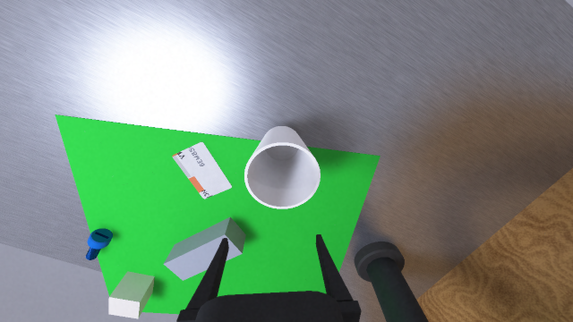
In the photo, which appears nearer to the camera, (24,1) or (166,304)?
(24,1)

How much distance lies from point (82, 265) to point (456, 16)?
2.340ft

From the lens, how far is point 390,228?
397 millimetres

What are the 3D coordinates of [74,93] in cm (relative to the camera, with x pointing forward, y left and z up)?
(28.4, 27.6, 8.8)

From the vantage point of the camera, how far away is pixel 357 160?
13.22 inches

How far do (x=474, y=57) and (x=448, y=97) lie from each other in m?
0.053

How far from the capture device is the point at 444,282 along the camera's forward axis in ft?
1.605

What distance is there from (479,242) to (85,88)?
693 millimetres

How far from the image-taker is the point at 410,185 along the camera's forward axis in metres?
0.359

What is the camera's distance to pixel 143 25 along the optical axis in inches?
10.04

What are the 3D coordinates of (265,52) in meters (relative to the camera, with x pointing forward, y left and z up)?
(0.270, 0.026, 0.135)

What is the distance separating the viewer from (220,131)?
312mm

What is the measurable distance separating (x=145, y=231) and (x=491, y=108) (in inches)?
22.76

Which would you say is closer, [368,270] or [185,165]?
[185,165]

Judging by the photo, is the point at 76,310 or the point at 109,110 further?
the point at 76,310

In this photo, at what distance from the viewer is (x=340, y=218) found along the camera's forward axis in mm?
383

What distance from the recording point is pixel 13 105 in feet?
0.946

